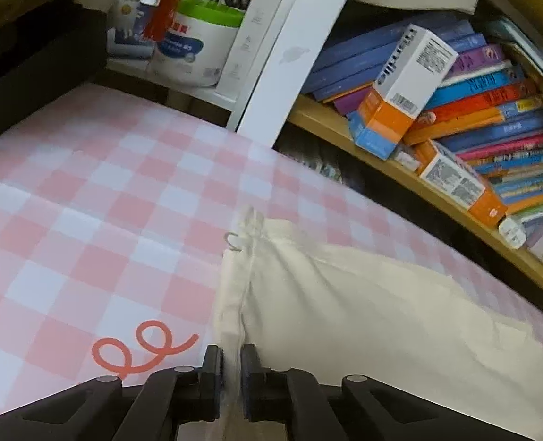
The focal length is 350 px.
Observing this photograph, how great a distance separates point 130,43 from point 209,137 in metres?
0.196

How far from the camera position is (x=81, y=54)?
0.285 m

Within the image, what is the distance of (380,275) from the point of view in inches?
9.99

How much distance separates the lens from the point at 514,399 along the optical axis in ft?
0.758

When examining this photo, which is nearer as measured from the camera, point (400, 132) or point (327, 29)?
point (327, 29)

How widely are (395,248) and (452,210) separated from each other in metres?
0.130

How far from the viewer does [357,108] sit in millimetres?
398

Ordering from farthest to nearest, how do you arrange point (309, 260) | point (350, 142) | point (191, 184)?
point (350, 142), point (191, 184), point (309, 260)

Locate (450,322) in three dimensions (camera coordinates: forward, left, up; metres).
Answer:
(0.253, -0.149, -0.077)

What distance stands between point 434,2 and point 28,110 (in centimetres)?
39.3

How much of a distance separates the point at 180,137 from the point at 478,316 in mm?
306

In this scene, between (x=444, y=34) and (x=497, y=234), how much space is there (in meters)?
0.267

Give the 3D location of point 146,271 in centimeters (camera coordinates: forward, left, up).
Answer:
(18.3, 6.8, -2.7)

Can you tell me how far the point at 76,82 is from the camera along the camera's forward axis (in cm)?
29.5

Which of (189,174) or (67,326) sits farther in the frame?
(189,174)

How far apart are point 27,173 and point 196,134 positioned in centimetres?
15.7

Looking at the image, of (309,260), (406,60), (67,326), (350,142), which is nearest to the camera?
(67,326)

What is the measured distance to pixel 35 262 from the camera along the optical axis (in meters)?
0.154

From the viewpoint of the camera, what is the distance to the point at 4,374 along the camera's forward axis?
0.108 metres

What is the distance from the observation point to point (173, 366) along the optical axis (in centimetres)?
15.0

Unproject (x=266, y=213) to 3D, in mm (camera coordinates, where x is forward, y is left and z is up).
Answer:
(267, 4, 5)

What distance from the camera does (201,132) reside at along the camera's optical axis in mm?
317
